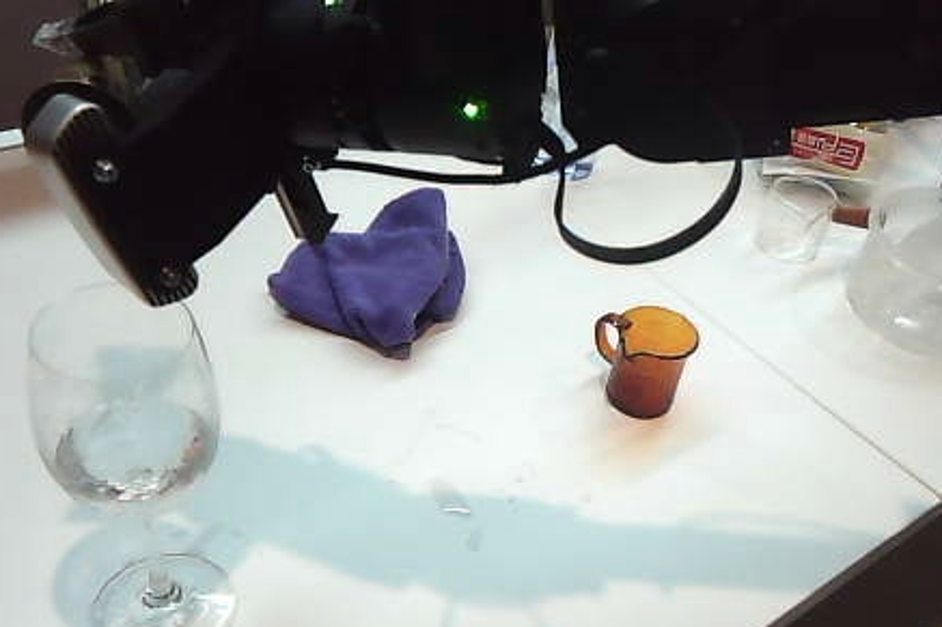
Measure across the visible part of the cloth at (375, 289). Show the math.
Actual size ~ 13.1 cm
Opposite edges: (302, 325), (457, 250)
Size in the image = sqrt((457 - 302)**2 + (325 - 250)**2) = 172 px
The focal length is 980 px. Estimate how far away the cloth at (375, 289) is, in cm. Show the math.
Distance from the camera = focal length * actual size / size in the image = 980 * 13.1 / 172 = 74.6 cm
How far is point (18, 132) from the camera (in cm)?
86.8
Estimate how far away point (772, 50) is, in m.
0.325
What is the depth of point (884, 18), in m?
0.321
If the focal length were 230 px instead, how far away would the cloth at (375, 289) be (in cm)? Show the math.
Distance from the camera = focal length * actual size / size in the image = 230 * 13.1 / 172 = 17.5 cm
